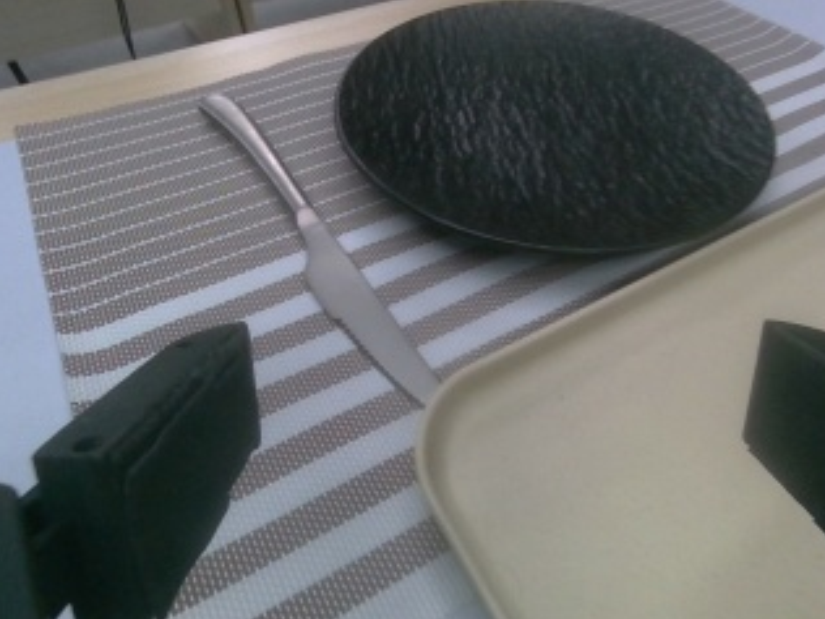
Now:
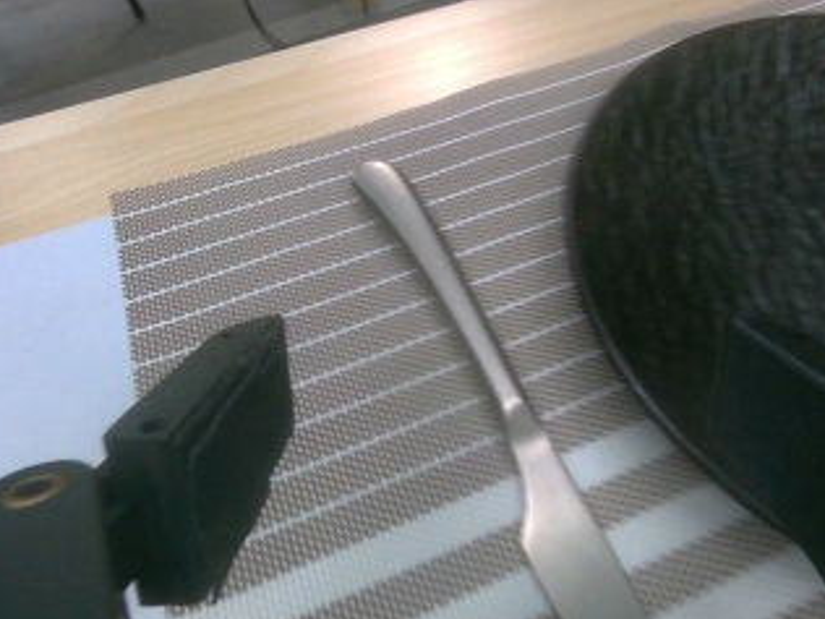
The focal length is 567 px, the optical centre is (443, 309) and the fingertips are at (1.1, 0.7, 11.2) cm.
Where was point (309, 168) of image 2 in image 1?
[170, 107]
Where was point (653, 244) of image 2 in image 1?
[397, 120]
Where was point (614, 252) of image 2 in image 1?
[368, 120]
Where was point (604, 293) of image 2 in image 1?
[355, 138]
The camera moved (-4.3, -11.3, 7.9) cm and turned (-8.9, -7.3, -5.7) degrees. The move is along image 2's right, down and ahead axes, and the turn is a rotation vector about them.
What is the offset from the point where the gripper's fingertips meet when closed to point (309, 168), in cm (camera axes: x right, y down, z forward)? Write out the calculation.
In image 1: (170, 107)
Lens distortion: small
Without the rotation = (170, 107) rotated by (8.9, 7.3, 5.7) degrees = (264, -9)
Parallax in y = -9 - 168 = -177 px
Pixels from centre = -9 - 309 = -318 px
Depth = (focal length * move down - pixels from centre * move ahead) / parallax = (567 * (-11.3) - (-318) * 7.9) / (-177) = (-6407.1 - (-2512.2)) / (-177) = -3894.9 / (-177) = 22.0 cm
Right of the camera = (x - centre x) * depth / focal length = (309 - 443) * 22.0 / 567 = -5.2 cm
Down from the camera = (y - centre y) * depth / focal length = (168 - 309) * 22.0 / 567 = -5.5 cm
From the fingertips = (right, down, depth) - fingertips = (-5.2, -5.5, 22.0) - (1.1, 0.7, 11.2) = (-6.3, -6.2, 10.8) cm
Would closing now pinch that exact spot? no
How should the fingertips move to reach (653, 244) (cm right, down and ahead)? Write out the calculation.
In image 1: (397, 120)
Lens distortion: small
Without the rotation = (397, 120) rotated by (8.9, 7.3, 5.7) degrees = (494, 16)
Parallax in y = 16 - 244 = -228 px
Pixels from centre = 16 - 309 = -293 px
Depth = (focal length * move down - pixels from centre * move ahead) / parallax = (567 * (-11.3) - (-293) * 7.9) / (-228) = (-6407.1 - (-2314.7)) / (-228) = -4092.4 / (-228) = 17.9 cm
Right of the camera = (x - centre x) * depth / focal length = (653 - 443) * 17.9 / 567 = 6.6 cm
Down from the camera = (y - centre y) * depth / focal length = (244 - 309) * 17.9 / 567 = -2.1 cm
From the fingertips = (right, down, depth) - fingertips = (6.6, -2.1, 17.9) - (1.1, 0.7, 11.2) = (5.5, -2.8, 6.7) cm
Would closing now pinch that exact spot? no
